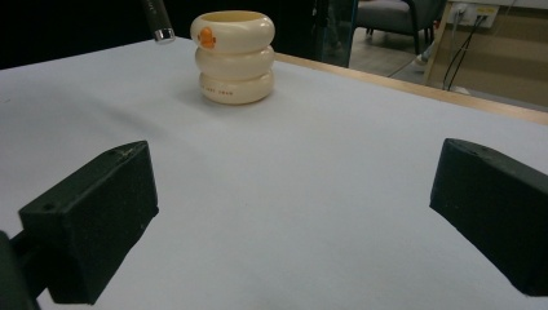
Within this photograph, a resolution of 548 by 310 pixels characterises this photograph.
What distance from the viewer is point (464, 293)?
0.16 meters

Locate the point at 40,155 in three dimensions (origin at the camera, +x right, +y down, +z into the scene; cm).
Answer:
(-23.0, 0.1, 27.6)

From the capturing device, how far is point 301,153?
28.0 centimetres

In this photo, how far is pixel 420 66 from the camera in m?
2.72

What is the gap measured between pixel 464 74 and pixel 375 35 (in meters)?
2.87

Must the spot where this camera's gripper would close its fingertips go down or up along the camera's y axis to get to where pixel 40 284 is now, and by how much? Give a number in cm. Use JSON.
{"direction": "down", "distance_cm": 2.0}

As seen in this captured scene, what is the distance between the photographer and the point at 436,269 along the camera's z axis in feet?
0.57

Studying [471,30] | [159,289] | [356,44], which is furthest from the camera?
[356,44]

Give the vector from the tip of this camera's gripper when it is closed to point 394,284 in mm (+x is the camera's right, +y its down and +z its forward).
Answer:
(64, 71, 55)

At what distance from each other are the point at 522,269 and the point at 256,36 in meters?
0.32

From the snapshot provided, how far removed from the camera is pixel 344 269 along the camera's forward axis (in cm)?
17.6

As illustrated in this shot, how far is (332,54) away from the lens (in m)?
1.85

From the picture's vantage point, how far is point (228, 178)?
247 mm

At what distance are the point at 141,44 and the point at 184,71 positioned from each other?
22.3cm

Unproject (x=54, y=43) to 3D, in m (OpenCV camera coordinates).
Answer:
(-0.580, -0.296, 0.740)

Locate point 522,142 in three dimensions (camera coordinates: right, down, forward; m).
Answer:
(0.263, -0.013, 0.294)

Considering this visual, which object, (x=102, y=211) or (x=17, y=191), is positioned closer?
(x=102, y=211)

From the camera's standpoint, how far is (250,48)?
1.074 feet

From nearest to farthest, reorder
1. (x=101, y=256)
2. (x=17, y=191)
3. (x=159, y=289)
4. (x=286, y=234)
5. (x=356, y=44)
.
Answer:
1. (x=101, y=256)
2. (x=159, y=289)
3. (x=286, y=234)
4. (x=17, y=191)
5. (x=356, y=44)

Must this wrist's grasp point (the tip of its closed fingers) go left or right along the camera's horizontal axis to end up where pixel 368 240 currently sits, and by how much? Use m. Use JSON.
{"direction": "right", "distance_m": 0.057}

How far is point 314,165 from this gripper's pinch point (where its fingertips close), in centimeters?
15.3

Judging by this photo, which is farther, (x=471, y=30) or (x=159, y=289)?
(x=471, y=30)

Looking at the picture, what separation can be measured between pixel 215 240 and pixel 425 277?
13.7 cm

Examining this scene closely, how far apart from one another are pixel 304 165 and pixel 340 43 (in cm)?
186.2

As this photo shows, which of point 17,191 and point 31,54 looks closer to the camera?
point 17,191

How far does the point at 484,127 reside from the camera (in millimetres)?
322

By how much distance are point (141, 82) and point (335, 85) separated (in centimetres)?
29.9
